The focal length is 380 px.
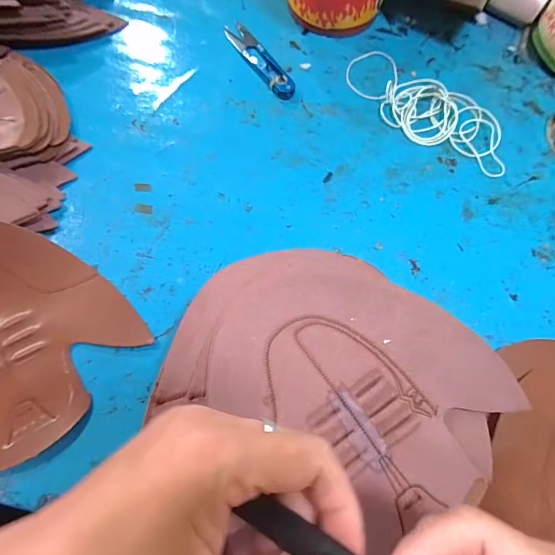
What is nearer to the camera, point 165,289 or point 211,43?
point 165,289

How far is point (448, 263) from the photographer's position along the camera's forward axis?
1.026 ft

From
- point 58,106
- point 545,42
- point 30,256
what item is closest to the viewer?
point 30,256

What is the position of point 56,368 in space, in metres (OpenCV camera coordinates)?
(-0.159, 0.065, 0.271)

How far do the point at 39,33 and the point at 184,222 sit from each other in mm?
240

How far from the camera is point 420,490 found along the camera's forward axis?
0.210m

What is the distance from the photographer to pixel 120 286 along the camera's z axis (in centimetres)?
29.4

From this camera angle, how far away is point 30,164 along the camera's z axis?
311 millimetres

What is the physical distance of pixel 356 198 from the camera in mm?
329

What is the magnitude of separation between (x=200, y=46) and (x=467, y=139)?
0.278m

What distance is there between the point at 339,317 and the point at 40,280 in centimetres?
23.0

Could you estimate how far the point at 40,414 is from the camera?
0.854ft

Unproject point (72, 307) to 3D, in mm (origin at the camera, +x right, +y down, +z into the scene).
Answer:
(-156, 23, 287)

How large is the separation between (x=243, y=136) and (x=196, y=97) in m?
0.064

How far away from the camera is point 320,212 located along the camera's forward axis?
0.323 metres

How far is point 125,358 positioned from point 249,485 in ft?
0.610

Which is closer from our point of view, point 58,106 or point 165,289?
point 165,289

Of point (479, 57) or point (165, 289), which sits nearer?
point (165, 289)

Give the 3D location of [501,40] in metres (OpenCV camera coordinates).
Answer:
(0.235, -0.249, 0.396)

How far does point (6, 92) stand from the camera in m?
0.315

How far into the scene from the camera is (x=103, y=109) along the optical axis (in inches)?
13.66

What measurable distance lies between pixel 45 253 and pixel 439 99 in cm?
37.3

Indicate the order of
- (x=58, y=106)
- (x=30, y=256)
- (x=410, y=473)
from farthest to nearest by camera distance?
1. (x=58, y=106)
2. (x=30, y=256)
3. (x=410, y=473)
